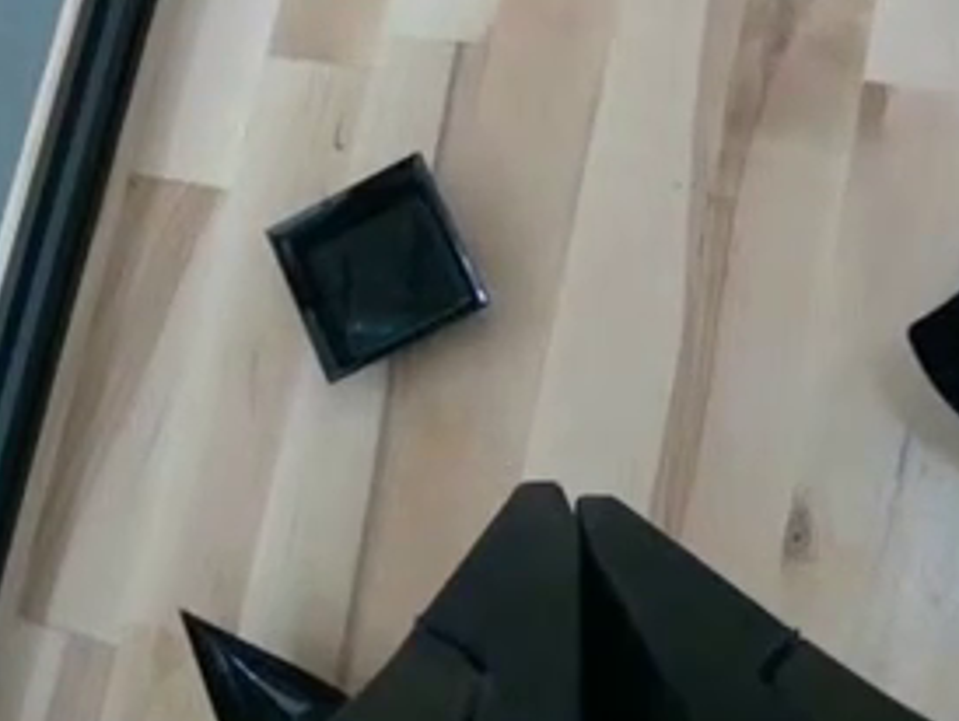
Tell me how wide the black square mini plate at (383, 278) is.
I'd say 60 millimetres.
